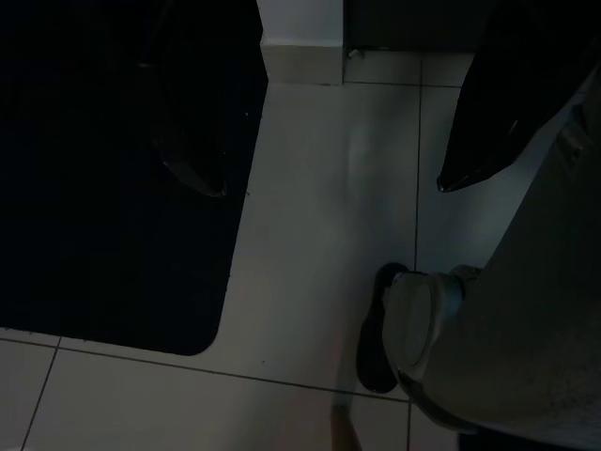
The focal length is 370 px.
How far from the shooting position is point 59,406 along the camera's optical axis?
584mm

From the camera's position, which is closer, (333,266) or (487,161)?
(487,161)

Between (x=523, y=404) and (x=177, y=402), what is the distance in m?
0.536

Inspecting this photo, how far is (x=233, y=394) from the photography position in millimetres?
562

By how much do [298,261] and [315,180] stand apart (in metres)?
0.147

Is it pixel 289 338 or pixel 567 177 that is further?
pixel 289 338

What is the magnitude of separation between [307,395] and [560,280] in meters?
0.479

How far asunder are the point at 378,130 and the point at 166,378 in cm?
54.8

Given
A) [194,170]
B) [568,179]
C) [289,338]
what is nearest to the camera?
[194,170]

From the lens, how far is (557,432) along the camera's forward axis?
14.1 cm

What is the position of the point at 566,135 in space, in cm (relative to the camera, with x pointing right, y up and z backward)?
(9.4, 3.4, -13.0)

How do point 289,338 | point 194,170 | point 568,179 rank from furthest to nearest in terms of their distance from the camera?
1. point 289,338
2. point 568,179
3. point 194,170

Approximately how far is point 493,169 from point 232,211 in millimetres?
577

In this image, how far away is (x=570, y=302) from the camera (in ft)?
0.410

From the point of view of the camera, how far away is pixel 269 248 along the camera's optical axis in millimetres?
625

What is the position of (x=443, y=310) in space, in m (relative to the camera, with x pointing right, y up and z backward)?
(0.095, -0.052, -0.248)

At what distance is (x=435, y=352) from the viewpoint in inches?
9.35

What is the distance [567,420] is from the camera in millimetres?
132

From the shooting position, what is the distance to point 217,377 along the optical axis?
572 millimetres

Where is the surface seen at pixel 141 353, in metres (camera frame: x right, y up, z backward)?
(-0.257, -0.194, -0.596)

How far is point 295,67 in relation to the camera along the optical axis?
0.701 meters

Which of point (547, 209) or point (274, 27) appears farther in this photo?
point (274, 27)

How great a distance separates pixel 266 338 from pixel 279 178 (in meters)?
0.275
